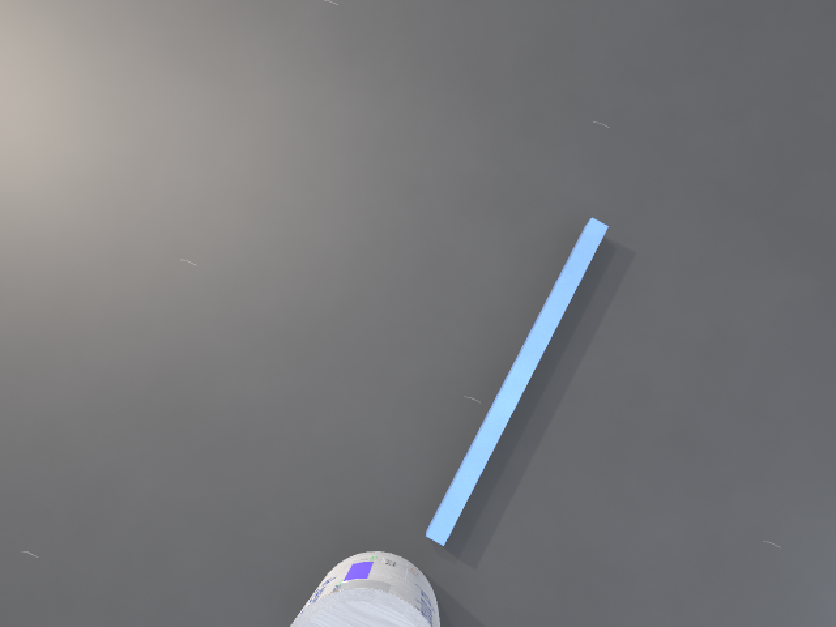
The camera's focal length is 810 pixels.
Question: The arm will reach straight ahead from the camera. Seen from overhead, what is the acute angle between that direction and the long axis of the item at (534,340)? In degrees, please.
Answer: 28

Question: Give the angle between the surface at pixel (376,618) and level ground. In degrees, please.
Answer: 0

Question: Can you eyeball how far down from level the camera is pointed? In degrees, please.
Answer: 81

